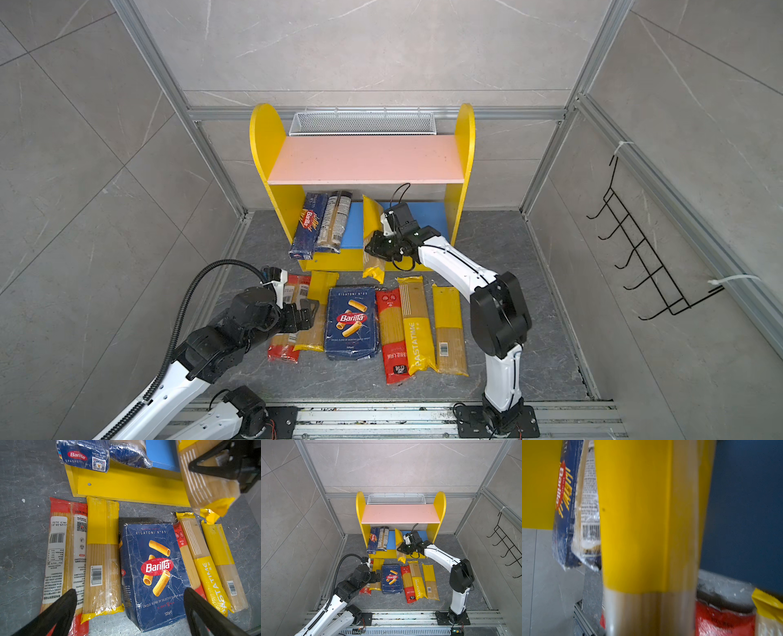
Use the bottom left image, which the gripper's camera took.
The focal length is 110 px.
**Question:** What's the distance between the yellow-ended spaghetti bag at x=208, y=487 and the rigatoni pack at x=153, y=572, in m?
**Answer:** About 0.188 m, straight-line.

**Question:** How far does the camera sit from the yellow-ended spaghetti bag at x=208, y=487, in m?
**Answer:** I'd say 0.196 m.

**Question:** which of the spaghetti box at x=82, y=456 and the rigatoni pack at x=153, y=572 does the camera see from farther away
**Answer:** The rigatoni pack, by depth.

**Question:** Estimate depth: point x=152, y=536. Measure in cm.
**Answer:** Maybe 27.1 cm.

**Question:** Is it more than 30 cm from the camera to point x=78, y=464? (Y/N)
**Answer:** N

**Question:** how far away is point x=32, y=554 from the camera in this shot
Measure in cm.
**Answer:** Somewhere near 24.3 cm.

